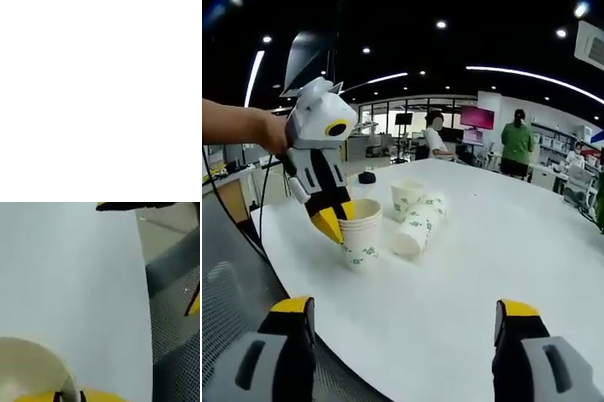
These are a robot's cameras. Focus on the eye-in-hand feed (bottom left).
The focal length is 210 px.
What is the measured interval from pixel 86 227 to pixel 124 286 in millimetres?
134

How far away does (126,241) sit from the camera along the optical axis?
0.35 meters

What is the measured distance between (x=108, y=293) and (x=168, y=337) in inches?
4.18

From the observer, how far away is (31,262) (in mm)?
266

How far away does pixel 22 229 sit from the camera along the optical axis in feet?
0.99

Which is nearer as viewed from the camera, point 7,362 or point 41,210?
point 7,362

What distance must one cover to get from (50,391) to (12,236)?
258 millimetres

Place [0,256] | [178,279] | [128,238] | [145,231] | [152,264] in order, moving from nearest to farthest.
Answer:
1. [0,256]
2. [178,279]
3. [152,264]
4. [128,238]
5. [145,231]

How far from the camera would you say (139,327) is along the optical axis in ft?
0.83

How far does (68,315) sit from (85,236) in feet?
0.51

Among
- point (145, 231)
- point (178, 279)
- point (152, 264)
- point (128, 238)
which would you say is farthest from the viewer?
point (145, 231)

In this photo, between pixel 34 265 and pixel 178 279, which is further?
pixel 178 279

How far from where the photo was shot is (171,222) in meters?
2.23

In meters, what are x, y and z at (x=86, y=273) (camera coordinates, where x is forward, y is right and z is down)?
(0.281, -0.018, -0.039)

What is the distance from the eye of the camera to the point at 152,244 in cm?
186.3

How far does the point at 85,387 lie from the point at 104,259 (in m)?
0.19

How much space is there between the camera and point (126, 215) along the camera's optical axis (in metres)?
0.40

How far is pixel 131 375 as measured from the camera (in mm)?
216

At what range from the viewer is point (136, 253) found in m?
0.34

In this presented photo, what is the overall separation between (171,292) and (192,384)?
0.14 m

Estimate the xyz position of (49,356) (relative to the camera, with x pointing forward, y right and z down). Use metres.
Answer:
(0.101, -0.025, 0.028)

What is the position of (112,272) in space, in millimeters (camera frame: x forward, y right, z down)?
(295, 19, -42)

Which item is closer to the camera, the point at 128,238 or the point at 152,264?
the point at 152,264
